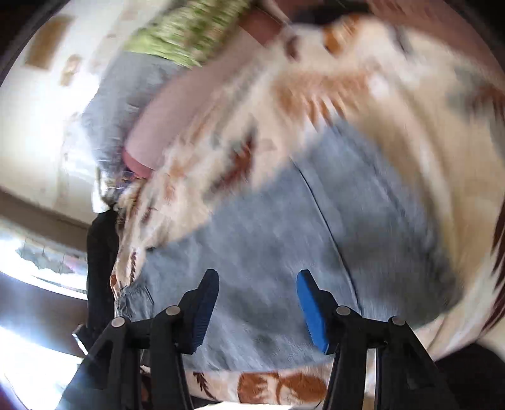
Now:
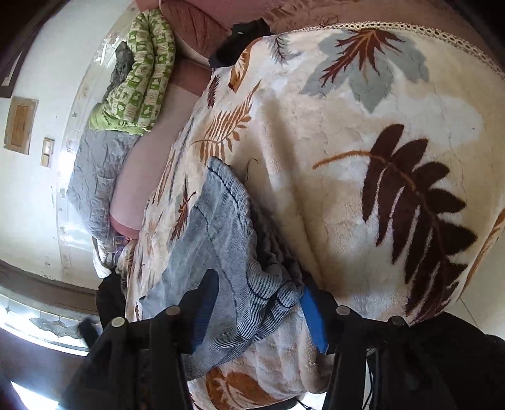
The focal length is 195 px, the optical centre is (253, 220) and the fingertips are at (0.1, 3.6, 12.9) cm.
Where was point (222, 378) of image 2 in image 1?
[275, 377]
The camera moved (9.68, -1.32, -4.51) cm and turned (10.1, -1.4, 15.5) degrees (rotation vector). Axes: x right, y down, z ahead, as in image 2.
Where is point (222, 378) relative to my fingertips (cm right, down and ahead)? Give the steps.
Same point in image 1: (275, 377)
Lens distortion: too large to triangulate
Depth by eye ≈ 14.8 cm
Right of the camera ≈ -3.2 cm
Down from the camera ≈ 16.3 cm
Offset = (right, down, depth) − fingertips = (-3.2, 16.3, 14.8) − (0.1, 3.6, 12.9) = (-3.3, 12.7, 1.9) cm
If I closed now, would that point be between the fingertips? no
